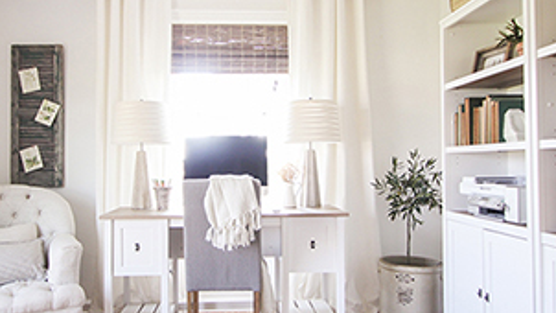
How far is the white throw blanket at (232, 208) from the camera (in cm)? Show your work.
Edge pixels: (231, 175), (231, 250)
True size ~ 38.2 cm
Size in pixels = 250 - 175 = 75 px
Focal length ~ 430 px
Depth = focal length * true size / size in pixels = 430 * 38.2 / 75 = 219.0 cm
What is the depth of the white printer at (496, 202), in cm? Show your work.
Edge pixels: (458, 192), (525, 192)
True size ~ 30.4 cm
Size in pixels = 525 - 458 = 67 px
Depth = focal length * true size / size in pixels = 430 * 30.4 / 67 = 195.1 cm
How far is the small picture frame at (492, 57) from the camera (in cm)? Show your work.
Edge pixels: (473, 62), (511, 50)
True size ~ 19.6 cm
Size in pixels = sqrt((511 - 473)**2 + (62 - 50)**2) = 40 px
Depth = focal length * true size / size in pixels = 430 * 19.6 / 40 = 210.7 cm
